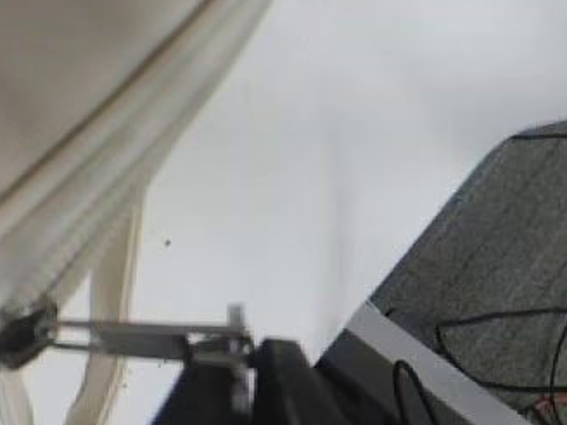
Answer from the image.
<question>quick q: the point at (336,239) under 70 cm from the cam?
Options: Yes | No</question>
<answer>Yes</answer>
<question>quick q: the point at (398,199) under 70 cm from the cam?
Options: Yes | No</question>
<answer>Yes</answer>
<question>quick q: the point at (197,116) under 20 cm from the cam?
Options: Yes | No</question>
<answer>No</answer>
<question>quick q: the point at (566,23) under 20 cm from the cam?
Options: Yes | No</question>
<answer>No</answer>
